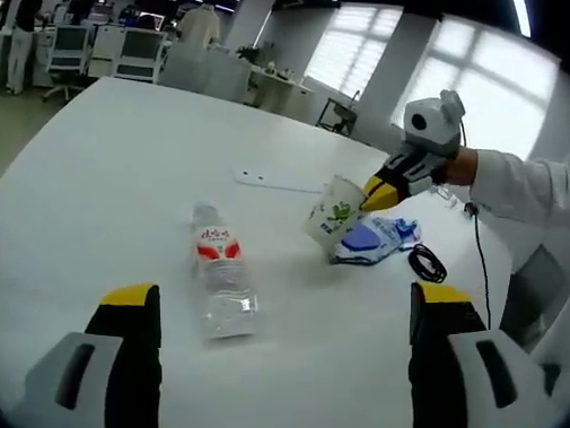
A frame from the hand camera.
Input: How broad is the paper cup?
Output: 54 mm
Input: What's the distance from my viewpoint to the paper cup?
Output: 292 mm
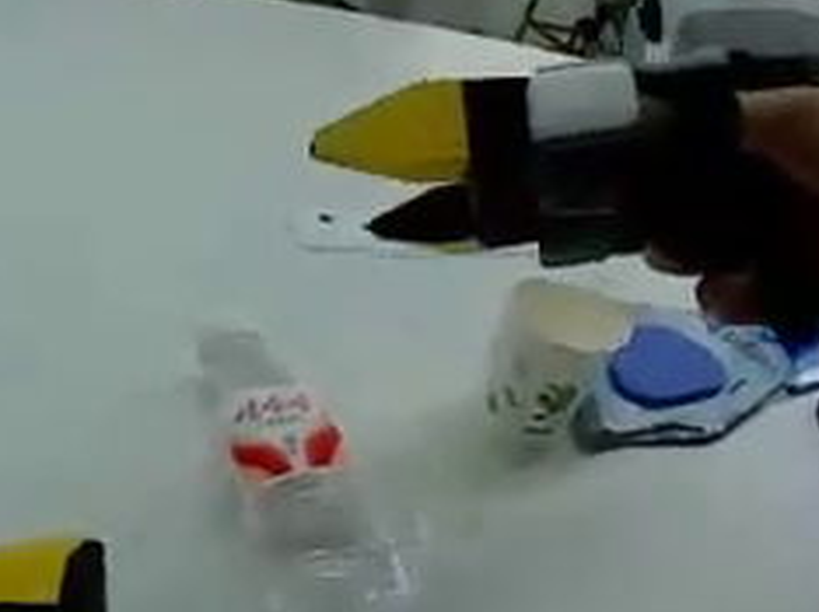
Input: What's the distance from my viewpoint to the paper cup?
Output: 368 mm
